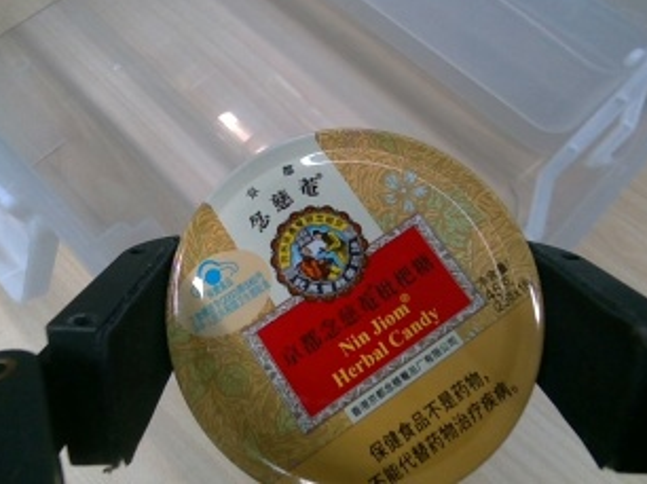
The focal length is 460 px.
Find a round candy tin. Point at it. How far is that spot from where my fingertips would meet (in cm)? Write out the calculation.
Where the fingertips would meet: pixel (335, 256), depth ~ 11.2 cm
Round candy tin: pixel (354, 320), depth ~ 7.1 cm
Ahead = object depth - fingertip depth = 7.1 - 11.2 = -4.1 cm
Right of the fingertips ~ 0.0 cm
Down from the fingertips ~ 0.7 cm
Straight-line distance = sqrt(ahead**2 + right**2 + down**2) = sqrt((-4.1)**2 + 0.0**2 + 0.7**2) = 4.2 cm
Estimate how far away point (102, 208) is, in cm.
24.8
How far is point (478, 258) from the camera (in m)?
0.07
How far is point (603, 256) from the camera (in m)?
0.24
